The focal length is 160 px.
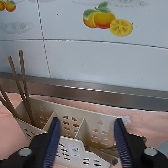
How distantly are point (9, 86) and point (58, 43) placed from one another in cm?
22.1

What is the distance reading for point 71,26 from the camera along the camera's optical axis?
1.051ft

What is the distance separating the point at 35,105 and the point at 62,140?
110mm

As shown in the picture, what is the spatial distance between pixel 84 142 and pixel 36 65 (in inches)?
9.08

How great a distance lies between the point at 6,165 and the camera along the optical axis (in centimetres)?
6.8

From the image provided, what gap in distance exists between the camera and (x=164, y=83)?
0.340 metres

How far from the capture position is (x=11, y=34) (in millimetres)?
371

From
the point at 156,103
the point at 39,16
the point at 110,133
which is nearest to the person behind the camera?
the point at 110,133

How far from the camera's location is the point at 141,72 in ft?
1.119

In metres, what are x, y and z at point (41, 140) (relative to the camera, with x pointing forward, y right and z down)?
(0.095, -0.027, 0.035)

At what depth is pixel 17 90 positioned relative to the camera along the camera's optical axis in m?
0.453

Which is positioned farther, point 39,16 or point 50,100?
point 50,100

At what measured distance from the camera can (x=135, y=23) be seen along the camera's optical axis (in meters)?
0.281

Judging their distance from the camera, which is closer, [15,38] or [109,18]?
[109,18]

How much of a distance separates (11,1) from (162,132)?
19.50 inches

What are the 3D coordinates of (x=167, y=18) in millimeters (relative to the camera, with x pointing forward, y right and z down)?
(255, 156, -123)

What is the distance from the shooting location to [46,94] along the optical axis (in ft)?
1.397

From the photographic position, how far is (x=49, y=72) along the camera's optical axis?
0.412m

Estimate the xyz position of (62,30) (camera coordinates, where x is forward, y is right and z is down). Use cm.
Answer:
(33.2, -4.5, -11.4)

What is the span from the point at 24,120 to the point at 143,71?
274mm

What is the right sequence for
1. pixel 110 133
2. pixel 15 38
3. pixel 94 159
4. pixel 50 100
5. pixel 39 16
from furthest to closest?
1. pixel 50 100
2. pixel 15 38
3. pixel 39 16
4. pixel 110 133
5. pixel 94 159

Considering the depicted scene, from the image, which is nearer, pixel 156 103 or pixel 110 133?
pixel 110 133

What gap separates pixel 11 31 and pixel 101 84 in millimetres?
263
